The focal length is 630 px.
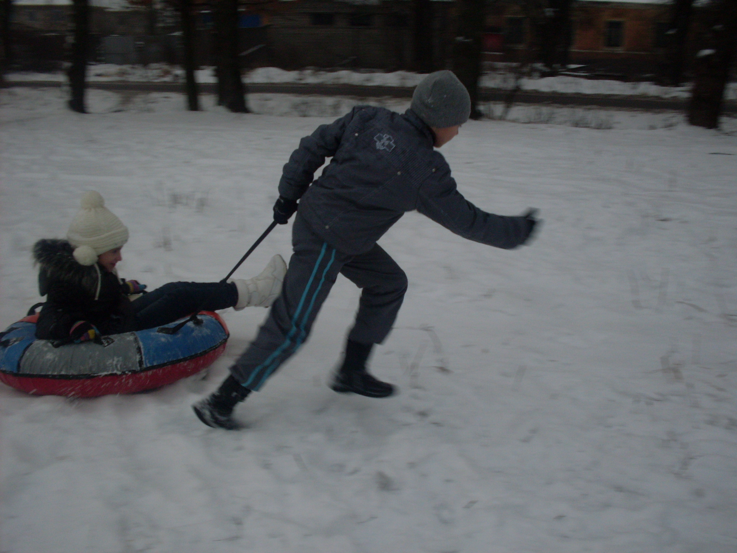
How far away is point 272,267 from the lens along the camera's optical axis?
4.08 m

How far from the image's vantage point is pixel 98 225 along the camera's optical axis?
3199mm

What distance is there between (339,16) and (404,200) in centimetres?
3132

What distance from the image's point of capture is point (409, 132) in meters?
2.74

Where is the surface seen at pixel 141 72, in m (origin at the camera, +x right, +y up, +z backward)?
(-8.67, 7.78, -24.12)

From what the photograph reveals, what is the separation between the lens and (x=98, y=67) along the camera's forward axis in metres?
25.6

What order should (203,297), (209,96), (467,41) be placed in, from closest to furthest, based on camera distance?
(203,297)
(467,41)
(209,96)

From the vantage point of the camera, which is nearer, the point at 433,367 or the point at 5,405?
the point at 5,405

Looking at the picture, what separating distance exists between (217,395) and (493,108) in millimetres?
13958

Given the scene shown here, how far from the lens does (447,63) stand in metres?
19.0

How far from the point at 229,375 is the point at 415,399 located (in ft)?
3.39

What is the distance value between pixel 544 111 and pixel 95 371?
13590 mm

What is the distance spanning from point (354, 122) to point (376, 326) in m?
1.05

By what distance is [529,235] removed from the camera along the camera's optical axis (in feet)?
9.41

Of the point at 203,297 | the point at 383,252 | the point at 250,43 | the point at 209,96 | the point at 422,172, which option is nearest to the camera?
the point at 422,172

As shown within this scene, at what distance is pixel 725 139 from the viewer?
10.2 metres

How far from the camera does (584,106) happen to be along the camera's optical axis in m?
16.3

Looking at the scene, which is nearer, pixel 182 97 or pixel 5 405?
pixel 5 405

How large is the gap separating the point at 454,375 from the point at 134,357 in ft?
5.84

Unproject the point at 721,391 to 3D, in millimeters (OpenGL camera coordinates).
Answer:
(1986, -646, -3555)

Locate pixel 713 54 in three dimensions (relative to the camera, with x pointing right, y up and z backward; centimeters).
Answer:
(582, 374, -1066)

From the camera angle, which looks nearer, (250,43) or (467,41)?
(467,41)

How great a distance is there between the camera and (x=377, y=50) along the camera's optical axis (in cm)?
2947
